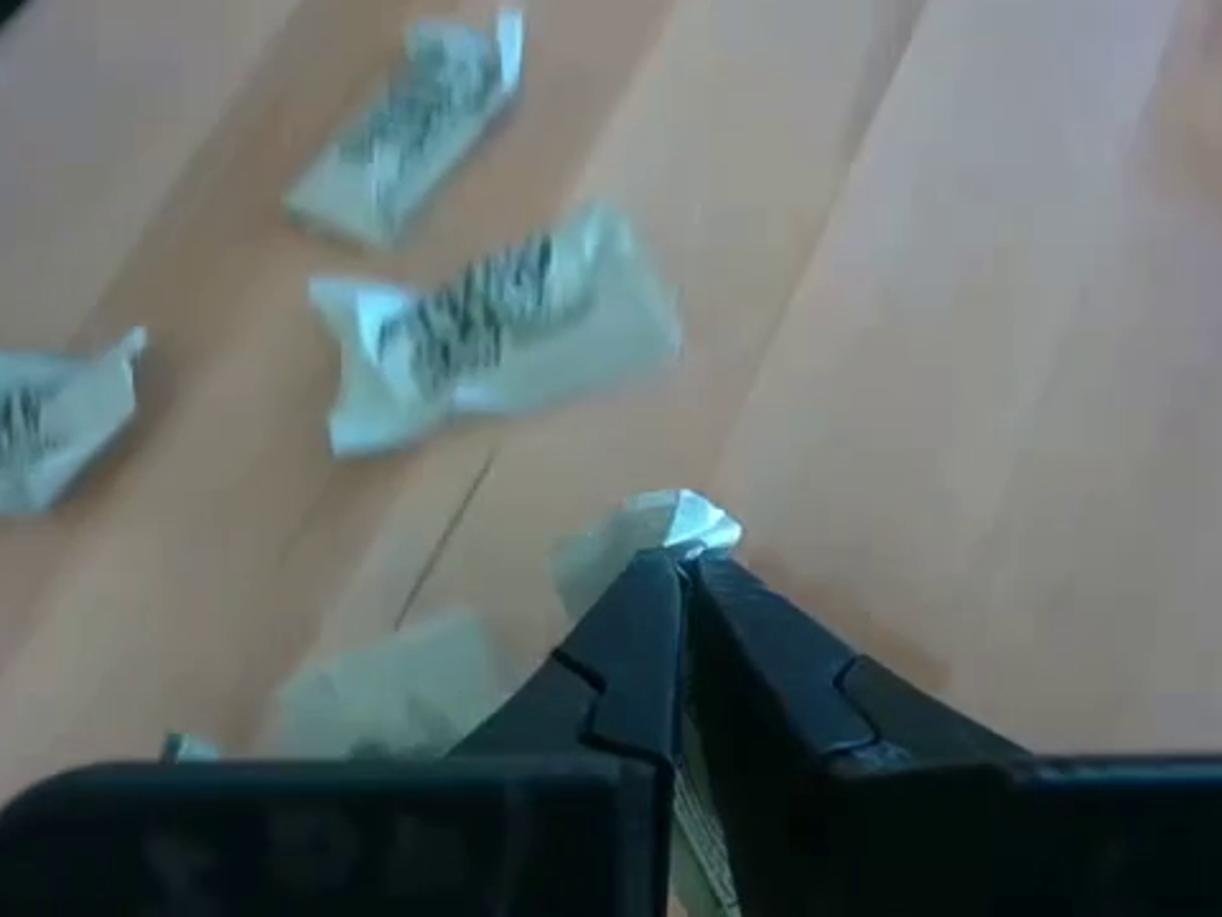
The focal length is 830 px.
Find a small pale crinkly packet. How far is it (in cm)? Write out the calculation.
Location: (367, 182)
Edges: (382, 96), (462, 156)
Span in pixels = √((462 - 382)² + (156 - 96)²) = 100 px
Physical span ≈ 1.7 cm
Depth = focal length × physical span / span in pixels = 830 × 1.7 / 100 = 14.1 cm
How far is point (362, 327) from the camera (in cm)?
13.7
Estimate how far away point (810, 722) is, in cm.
6.3
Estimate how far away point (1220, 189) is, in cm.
14.0
